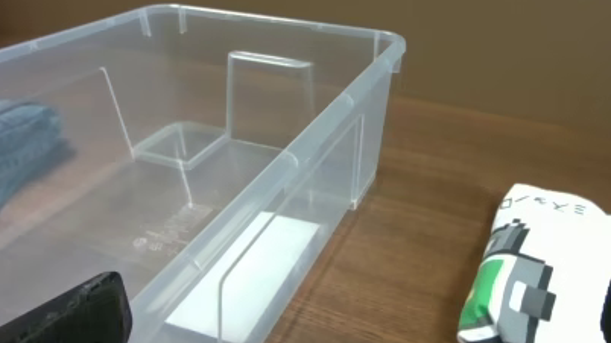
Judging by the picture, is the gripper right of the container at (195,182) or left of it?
right
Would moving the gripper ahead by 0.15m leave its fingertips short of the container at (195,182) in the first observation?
yep
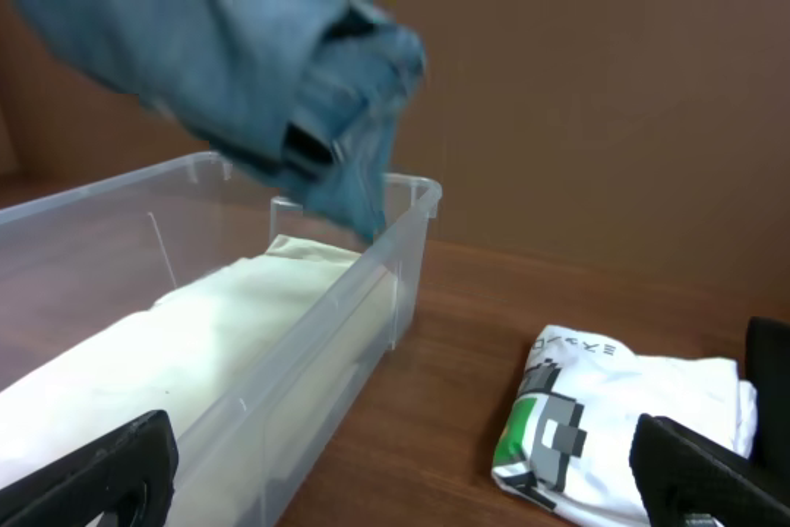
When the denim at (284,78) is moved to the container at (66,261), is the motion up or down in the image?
down
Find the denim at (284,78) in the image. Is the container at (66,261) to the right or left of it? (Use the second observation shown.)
left
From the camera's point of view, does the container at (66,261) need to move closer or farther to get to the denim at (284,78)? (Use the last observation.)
closer
